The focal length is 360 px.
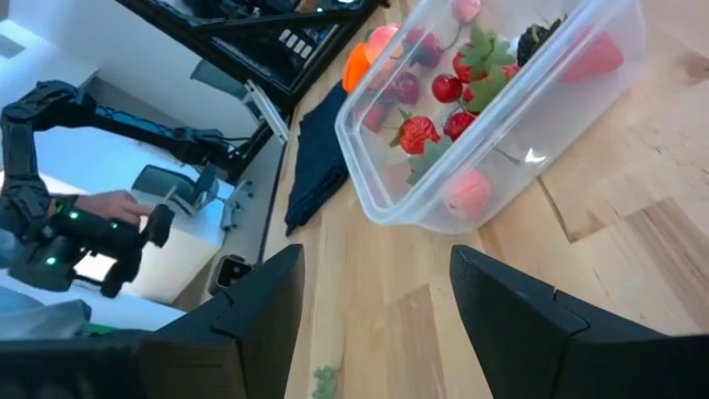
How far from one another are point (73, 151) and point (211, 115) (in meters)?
1.51

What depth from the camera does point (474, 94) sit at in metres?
0.24

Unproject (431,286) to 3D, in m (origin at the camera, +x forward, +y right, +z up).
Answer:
(0.236, 0.051, -0.057)

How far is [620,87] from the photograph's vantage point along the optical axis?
0.18m

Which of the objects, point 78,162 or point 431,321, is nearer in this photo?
point 431,321

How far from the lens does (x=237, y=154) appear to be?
928 millimetres

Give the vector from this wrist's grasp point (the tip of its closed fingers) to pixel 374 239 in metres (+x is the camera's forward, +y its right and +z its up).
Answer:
(0.203, 0.008, -0.017)

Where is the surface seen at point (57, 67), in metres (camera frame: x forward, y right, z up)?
(4.106, -3.389, 1.511)

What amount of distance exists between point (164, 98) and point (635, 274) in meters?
4.47

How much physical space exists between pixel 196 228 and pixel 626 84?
462.7 centimetres

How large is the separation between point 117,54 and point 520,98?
15.076 ft

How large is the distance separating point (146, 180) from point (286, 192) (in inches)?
177.80

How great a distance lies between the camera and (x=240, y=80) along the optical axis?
75.2 cm

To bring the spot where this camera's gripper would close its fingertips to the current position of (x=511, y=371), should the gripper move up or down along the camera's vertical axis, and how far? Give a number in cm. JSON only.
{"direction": "down", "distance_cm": 1.8}

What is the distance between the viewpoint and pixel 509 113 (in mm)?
163

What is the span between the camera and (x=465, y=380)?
18.5 centimetres

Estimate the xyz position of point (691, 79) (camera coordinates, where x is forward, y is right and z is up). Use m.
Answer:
(0.165, 0.155, 0.055)

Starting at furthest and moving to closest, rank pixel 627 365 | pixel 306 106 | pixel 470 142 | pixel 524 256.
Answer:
1. pixel 306 106
2. pixel 524 256
3. pixel 470 142
4. pixel 627 365

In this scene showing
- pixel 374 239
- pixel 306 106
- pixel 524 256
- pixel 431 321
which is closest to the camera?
pixel 524 256

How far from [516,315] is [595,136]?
160mm

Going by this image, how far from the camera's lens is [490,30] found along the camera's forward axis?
0.901ft

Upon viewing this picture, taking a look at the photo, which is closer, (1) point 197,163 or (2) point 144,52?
(1) point 197,163

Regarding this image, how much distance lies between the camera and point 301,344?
32.9cm

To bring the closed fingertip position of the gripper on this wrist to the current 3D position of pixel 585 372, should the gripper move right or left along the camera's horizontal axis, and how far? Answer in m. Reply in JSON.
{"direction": "right", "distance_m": 0.026}

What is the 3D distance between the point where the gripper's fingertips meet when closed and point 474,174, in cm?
9.9

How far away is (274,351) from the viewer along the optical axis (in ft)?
0.24

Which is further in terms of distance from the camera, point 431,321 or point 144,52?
point 144,52
